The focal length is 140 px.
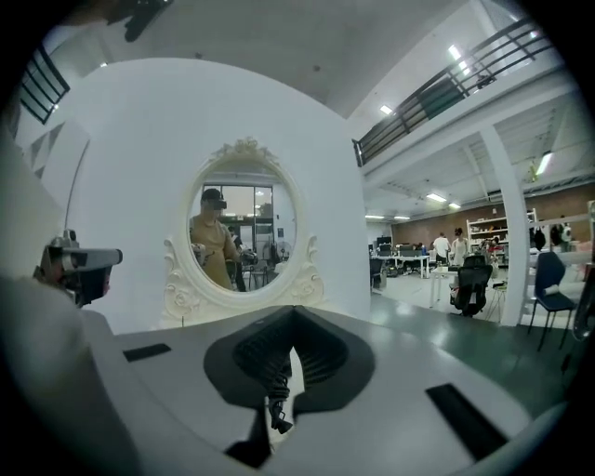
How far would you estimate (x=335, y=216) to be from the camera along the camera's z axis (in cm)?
68.6

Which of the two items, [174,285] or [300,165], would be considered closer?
[174,285]

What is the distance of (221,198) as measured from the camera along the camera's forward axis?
21.33 inches

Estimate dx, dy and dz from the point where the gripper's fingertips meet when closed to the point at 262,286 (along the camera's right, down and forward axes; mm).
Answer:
(-137, 155, 455)

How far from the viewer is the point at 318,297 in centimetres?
60.0

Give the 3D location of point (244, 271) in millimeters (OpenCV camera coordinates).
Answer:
(-217, 139, 548)

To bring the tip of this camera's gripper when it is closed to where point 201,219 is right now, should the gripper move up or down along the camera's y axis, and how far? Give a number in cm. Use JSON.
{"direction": "up", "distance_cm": 12.3}

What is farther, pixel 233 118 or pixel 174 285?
pixel 233 118

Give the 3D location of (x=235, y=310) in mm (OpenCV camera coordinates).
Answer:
(-236, 281, 481)

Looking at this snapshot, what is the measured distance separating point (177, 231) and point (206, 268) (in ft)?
0.60

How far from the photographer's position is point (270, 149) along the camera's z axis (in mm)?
583

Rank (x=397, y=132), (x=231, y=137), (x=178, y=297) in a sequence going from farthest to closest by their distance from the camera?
(x=397, y=132), (x=231, y=137), (x=178, y=297)

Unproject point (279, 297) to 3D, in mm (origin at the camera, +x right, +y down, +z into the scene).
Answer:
(-71, 248, 543)

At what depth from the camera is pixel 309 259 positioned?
0.60 meters

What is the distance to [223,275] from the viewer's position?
51.2cm

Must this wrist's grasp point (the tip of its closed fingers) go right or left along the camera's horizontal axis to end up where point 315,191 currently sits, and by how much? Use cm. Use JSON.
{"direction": "right", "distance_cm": 9.7}

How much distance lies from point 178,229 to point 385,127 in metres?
3.72

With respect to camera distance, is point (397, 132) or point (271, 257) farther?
point (397, 132)

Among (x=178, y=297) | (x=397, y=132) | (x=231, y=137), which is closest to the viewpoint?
(x=178, y=297)

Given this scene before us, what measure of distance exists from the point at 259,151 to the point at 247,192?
0.19 meters

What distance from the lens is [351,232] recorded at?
724mm

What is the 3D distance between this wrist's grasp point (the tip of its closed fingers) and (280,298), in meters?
0.48

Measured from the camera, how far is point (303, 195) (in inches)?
24.44

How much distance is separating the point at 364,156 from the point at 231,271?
373.8cm

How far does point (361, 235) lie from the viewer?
0.76 metres

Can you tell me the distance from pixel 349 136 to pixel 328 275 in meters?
0.94

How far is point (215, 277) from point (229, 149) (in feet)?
1.76
